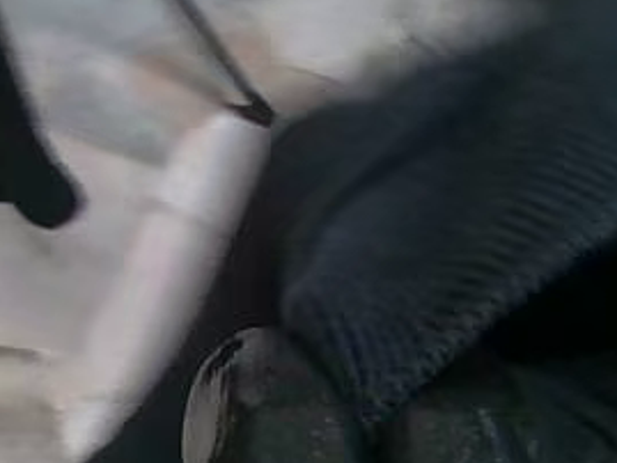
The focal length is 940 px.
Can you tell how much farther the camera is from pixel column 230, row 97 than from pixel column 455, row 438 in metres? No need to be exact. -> 0.91m
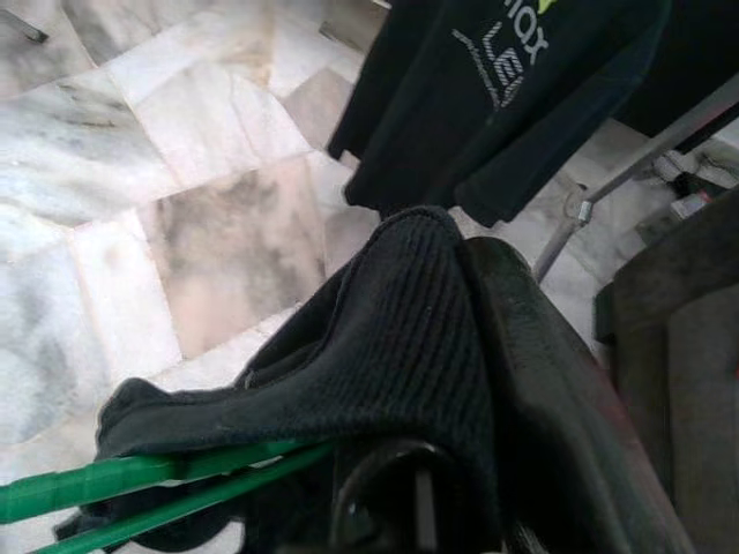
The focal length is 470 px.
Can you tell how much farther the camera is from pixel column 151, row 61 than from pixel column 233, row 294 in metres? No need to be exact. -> 0.17m
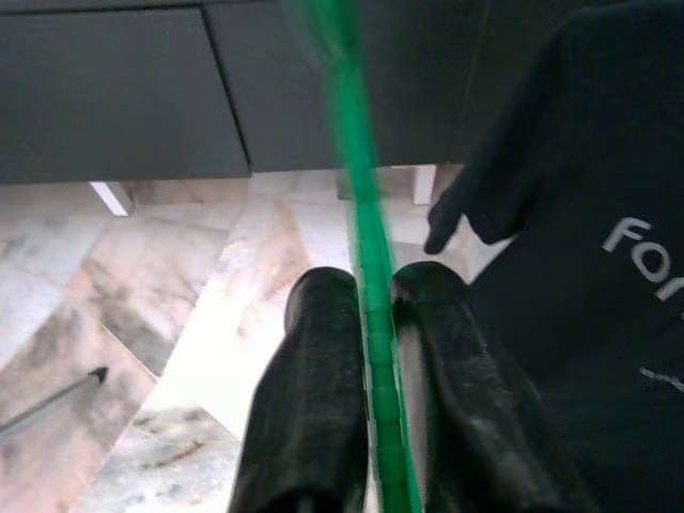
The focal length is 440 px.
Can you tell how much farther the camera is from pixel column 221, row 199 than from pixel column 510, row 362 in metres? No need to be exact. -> 0.99m
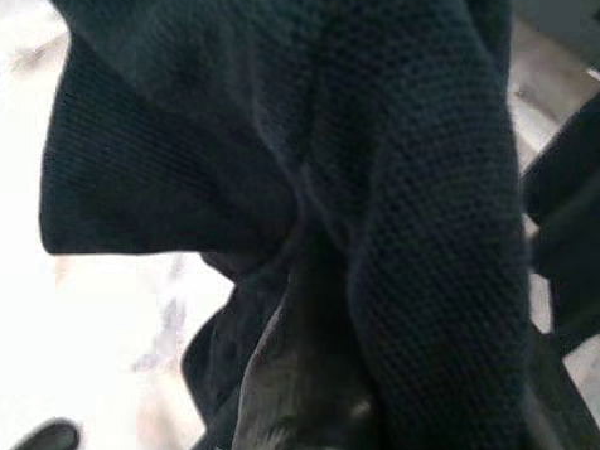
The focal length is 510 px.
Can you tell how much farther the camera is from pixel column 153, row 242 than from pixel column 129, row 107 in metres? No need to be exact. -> 0.02m
